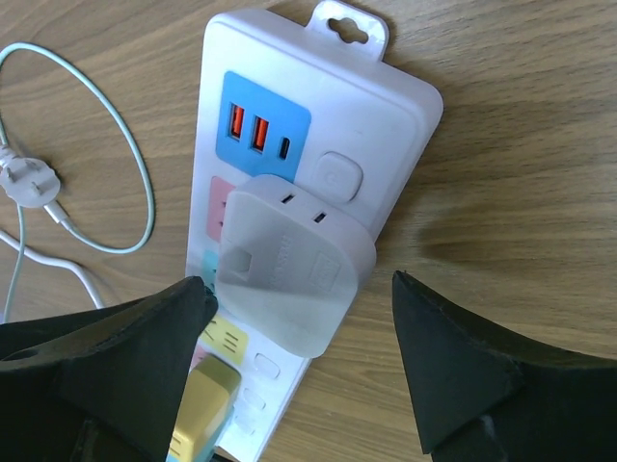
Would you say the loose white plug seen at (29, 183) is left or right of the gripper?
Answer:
left
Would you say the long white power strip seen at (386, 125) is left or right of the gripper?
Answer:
right
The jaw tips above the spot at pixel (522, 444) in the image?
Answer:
yes
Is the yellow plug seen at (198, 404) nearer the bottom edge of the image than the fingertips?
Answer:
yes
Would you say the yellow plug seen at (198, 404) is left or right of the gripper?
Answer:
left
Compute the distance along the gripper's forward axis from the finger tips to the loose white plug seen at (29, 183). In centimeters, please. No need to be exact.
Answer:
10 cm
